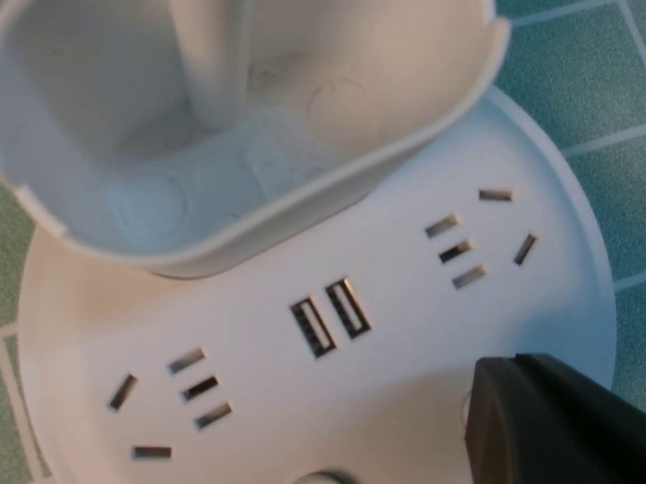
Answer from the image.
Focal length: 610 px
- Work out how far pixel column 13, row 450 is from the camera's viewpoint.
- 158 millimetres
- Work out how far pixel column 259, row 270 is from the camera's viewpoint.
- 153 millimetres
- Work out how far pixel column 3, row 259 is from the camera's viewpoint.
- 159 millimetres
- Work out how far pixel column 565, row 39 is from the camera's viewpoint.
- 202 millimetres
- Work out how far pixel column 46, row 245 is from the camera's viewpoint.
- 148 millimetres
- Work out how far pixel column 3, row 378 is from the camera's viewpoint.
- 159 millimetres
